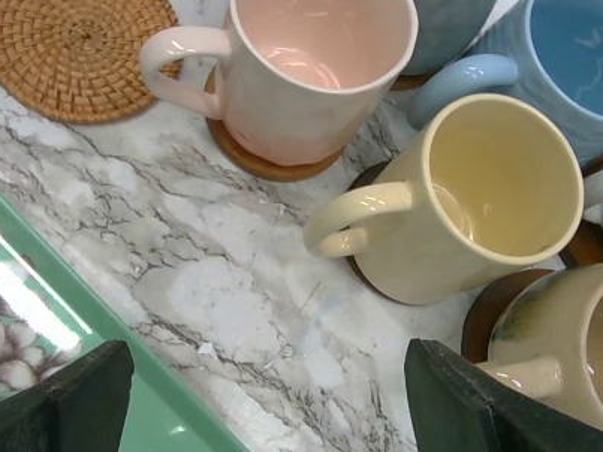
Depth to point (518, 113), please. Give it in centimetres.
27.8 cm
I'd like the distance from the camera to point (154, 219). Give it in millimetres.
321 mm
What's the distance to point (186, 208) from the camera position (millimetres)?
327 mm
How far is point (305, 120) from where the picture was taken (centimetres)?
28.2 cm
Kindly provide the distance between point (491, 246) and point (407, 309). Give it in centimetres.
5.9 cm
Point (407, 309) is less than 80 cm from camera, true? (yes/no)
yes
